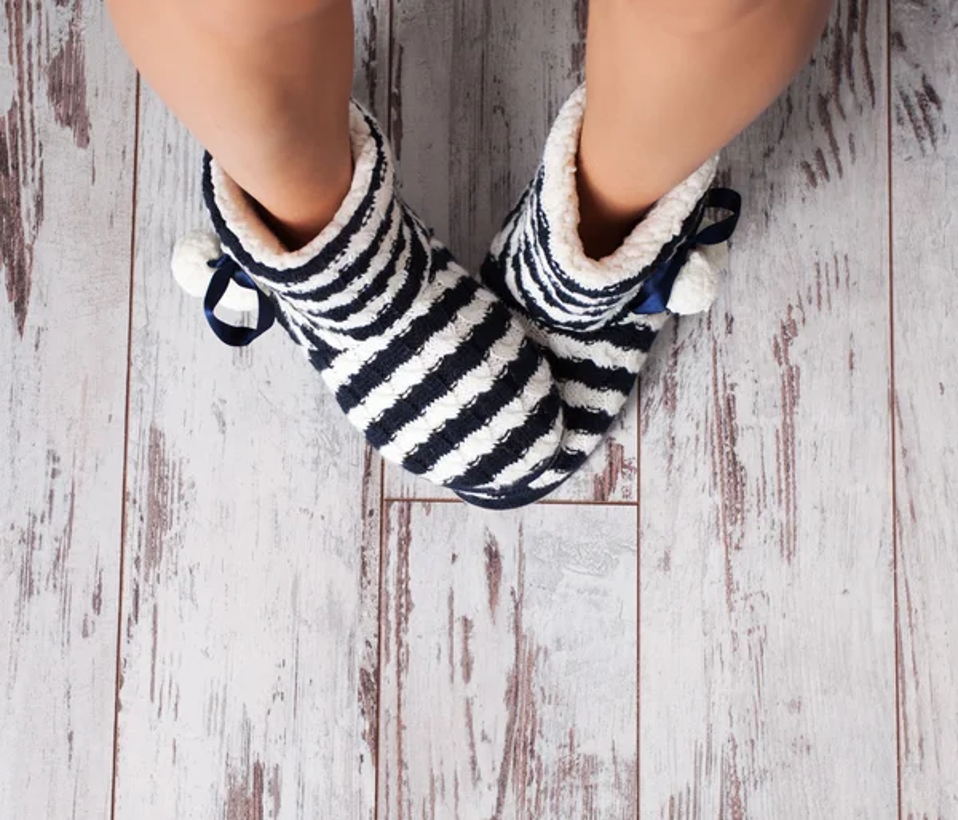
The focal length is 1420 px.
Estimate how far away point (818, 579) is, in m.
0.850
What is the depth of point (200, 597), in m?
0.861
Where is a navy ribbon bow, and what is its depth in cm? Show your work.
Position in the image: (679, 259)
Edges: (639, 311), (736, 192)
Apparent size = √((736 - 639)² + (311 - 192)²) = 154 px
Physical size ≈ 8.5 cm
Distance = focal length × physical size / apparent size = 1420 × 8.5 / 154 = 78.4 cm
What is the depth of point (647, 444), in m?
0.856
